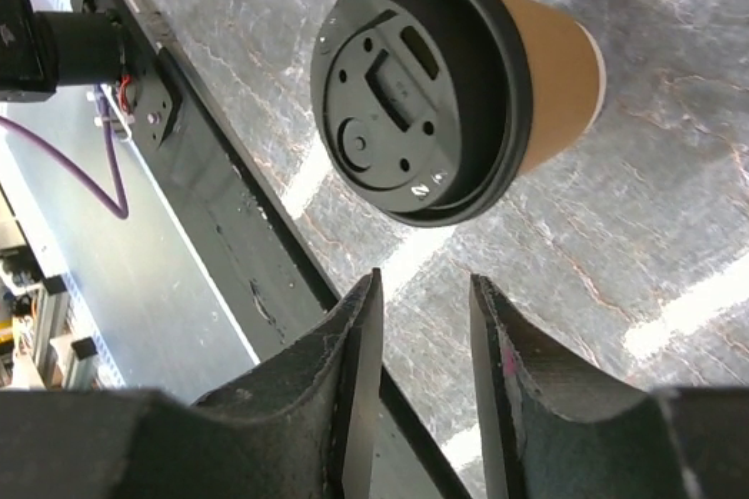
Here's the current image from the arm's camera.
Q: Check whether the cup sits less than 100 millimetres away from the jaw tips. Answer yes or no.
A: Yes
